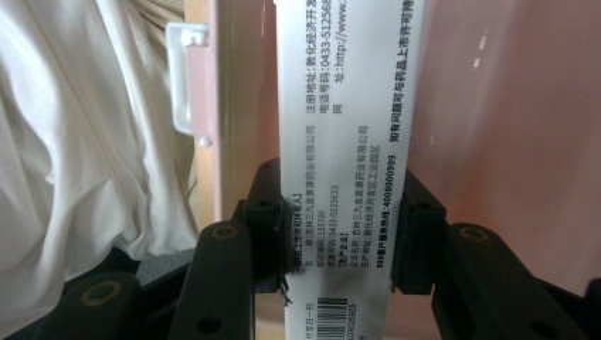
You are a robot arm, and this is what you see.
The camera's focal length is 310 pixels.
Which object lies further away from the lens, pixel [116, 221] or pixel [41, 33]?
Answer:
pixel [116, 221]
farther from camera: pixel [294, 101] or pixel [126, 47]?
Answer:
pixel [126, 47]
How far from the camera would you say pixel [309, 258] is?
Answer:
around 8.7 centimeters
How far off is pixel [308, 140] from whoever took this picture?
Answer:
around 7.6 centimeters
